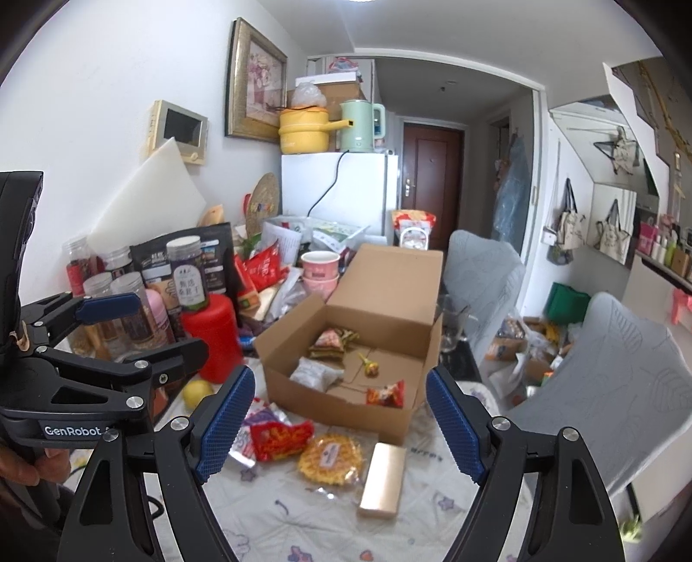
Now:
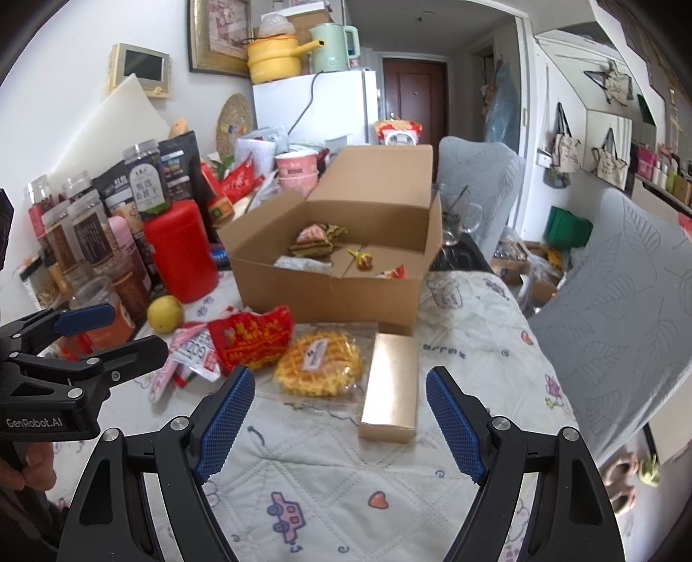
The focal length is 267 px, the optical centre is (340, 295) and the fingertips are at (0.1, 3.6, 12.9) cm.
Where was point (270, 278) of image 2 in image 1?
[295, 390]
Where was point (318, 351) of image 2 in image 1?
[332, 453]
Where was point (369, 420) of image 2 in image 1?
[364, 506]
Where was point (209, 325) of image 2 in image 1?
[250, 427]
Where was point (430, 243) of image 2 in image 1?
[429, 358]
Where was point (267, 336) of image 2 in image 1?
[294, 438]
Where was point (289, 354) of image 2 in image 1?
[308, 450]
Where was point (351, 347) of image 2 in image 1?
[356, 450]
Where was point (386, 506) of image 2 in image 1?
[371, 559]
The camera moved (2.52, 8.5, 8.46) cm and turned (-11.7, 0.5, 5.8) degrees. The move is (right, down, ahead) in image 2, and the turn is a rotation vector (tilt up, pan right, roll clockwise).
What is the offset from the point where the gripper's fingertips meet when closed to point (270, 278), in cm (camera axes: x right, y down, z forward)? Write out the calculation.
In image 1: (295, 390)
Lens distortion: too large to triangulate
Estimated depth ~ 29.7 cm
Right of the camera ~ -8.1 cm
Down from the camera ~ -1.9 cm
Offset = (right, down, depth) - fingertips = (-8.1, -1.9, 29.7) - (0.1, 3.6, 12.9) = (-8.2, -5.5, 16.8) cm
Between the fingers? no
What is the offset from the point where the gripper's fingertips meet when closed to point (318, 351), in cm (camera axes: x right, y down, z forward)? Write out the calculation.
In image 1: (332, 453)
Lens distortion: too large to triangulate
Estimated depth ~ 25.6 cm
Right of the camera ~ -2.2 cm
Down from the camera ~ 5.5 cm
Offset = (right, down, depth) - fingertips = (-2.2, 5.5, 25.6) - (0.1, 3.6, 12.9) = (-2.3, 1.9, 12.7) cm
Between the fingers? no
